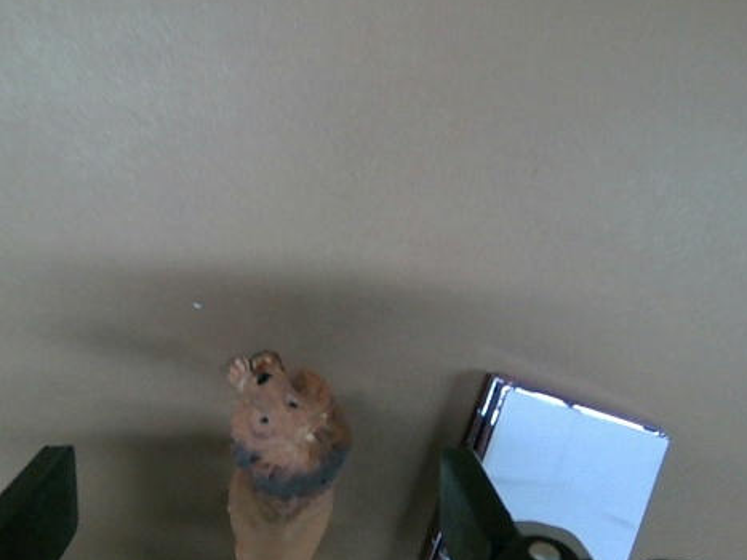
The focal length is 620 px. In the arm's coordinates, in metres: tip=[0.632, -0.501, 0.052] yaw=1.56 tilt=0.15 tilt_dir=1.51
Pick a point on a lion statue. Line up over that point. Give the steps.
Lion statue: pixel (283, 476)
Going straight down, the gripper lands at: (260, 462)
Error right in the picture ≈ 0.006 m
Error up in the picture ≈ -0.001 m
Picture right, in the arm's axes = (cos(yaw), sin(yaw)) = (cos(1.56), sin(1.56)) = (0.011, 1.000)
Picture up, in the arm's axes = (-sin(yaw), cos(yaw)) = (-1.000, 0.011)
Move = error right × picture right + error up × picture up = 0.006 × (0.011, 1.000) + (-0.001) × (-1.000, 0.011) = (0.001, 0.006) m
Target = tip + move = (0.632, -0.501) + (0.001, 0.006) = (0.633, -0.495) m
Distance to move = √(0.001² + 0.006²) = 0.006 m
Lined up before moving (within 0.02 m)? 0.006 < 0.02, so yes
